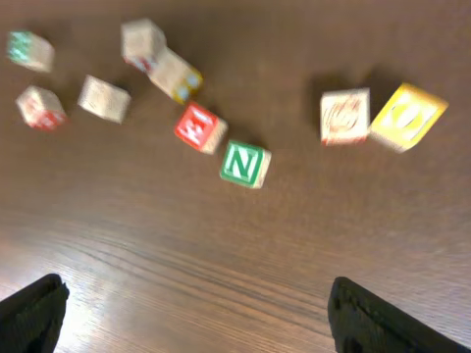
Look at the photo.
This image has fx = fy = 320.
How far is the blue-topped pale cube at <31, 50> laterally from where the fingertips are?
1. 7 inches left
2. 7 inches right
1. 7 inches left
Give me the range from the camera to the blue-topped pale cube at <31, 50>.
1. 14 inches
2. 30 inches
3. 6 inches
1. 14 inches
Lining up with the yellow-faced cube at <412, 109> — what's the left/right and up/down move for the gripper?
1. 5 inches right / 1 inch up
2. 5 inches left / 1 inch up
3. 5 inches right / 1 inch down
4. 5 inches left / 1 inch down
1. 5 inches right / 1 inch up
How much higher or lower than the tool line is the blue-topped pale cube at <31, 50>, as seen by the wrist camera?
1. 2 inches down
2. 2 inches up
2. 2 inches up
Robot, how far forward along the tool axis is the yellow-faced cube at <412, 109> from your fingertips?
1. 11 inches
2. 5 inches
2. 5 inches
